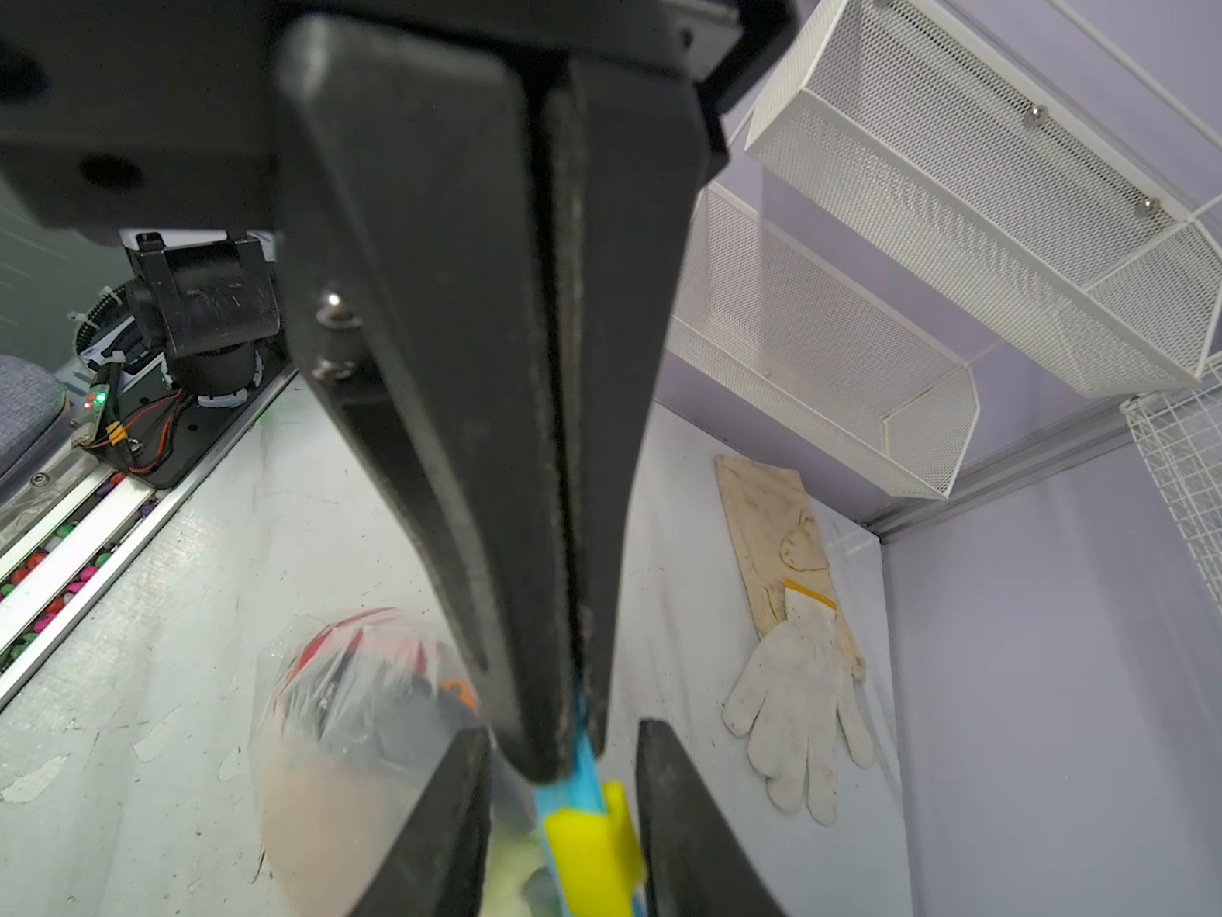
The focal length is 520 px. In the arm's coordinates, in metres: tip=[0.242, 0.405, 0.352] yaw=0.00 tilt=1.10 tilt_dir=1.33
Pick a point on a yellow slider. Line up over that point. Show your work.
Yellow slider: pixel (591, 854)
Spot straight below the gripper: (339, 796)
Offset right in the image ≈ -0.005 m (as if seen from straight overhead; perspective puts the point's pixel right of the landing spot)
Offset up in the image ≈ -0.013 m
Image right, in the arm's axes = (cos(yaw), sin(yaw)) = (cos(0.00), sin(0.00)) = (1.000, 0.000)
Image up, in the arm's axes = (-sin(yaw), cos(yaw)) = (0.000, 1.000)
Move = offset right * image right + offset up * image up = -0.005 * (1.000, 0.000) + (-0.013) * (0.000, 1.000) = (-0.005, -0.013) m
New position = tip + move = (0.242, 0.405) + (-0.005, -0.013) = (0.237, 0.392) m
Length of the move = sqrt((-0.005)^2 + (-0.013)^2) = 0.014 m
Already lined up (within 0.02 m)? 0.014 < 0.02, so yes
